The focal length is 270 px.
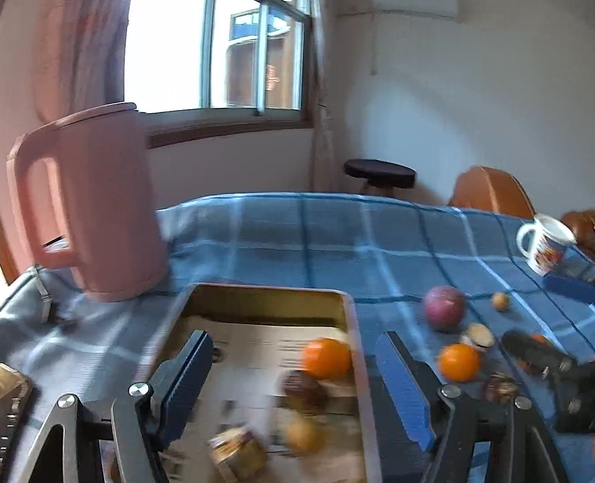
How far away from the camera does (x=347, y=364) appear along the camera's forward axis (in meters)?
0.198

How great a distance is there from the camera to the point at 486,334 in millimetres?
214

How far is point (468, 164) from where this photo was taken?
210.9 cm

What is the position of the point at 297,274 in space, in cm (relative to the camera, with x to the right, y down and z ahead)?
(0.1, 4.2, 35.2)

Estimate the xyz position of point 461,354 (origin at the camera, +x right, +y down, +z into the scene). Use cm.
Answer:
(14.5, 9.6, 19.4)

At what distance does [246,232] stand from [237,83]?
1.553 metres

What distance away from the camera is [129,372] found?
0.604 ft

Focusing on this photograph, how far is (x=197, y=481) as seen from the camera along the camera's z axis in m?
0.115

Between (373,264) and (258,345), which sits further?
(373,264)

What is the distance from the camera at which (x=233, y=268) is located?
345 mm

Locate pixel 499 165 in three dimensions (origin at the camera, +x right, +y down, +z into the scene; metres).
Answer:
(1.863, -0.745, 1.951)

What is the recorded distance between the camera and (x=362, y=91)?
2291mm

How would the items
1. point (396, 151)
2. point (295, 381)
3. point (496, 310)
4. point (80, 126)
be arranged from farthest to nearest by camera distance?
point (396, 151) > point (496, 310) > point (80, 126) > point (295, 381)

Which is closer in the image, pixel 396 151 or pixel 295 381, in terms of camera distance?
pixel 295 381

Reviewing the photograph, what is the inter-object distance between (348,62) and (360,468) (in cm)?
284.8

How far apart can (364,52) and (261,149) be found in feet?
5.004

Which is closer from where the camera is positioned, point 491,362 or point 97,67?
point 491,362

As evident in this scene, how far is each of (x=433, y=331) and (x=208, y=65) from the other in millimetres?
1540

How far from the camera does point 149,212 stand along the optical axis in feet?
0.990

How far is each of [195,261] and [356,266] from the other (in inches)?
8.75

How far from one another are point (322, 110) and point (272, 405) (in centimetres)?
247.2

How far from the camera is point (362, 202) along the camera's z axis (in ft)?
1.476

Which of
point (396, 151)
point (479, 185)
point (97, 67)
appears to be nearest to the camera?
point (97, 67)
